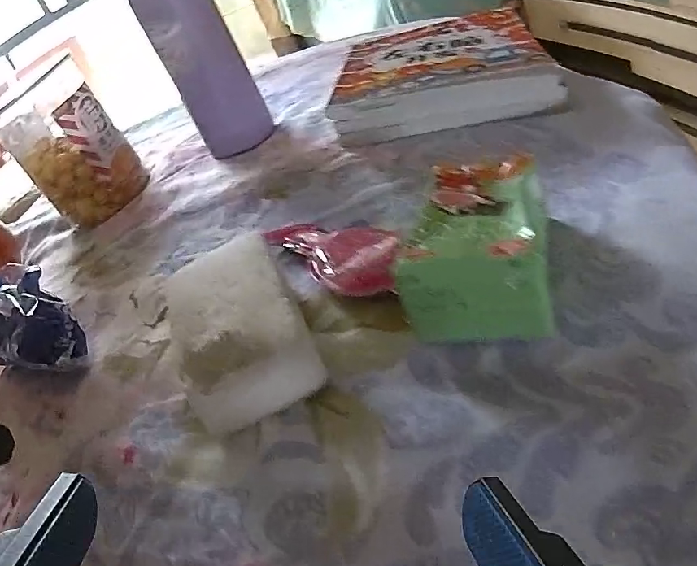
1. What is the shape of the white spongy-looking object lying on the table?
A rectangular block
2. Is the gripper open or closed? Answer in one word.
Open
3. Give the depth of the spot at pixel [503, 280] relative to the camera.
13.9 cm
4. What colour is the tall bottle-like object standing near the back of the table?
It is purple.
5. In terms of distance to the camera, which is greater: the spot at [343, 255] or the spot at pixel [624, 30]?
The spot at pixel [624, 30]
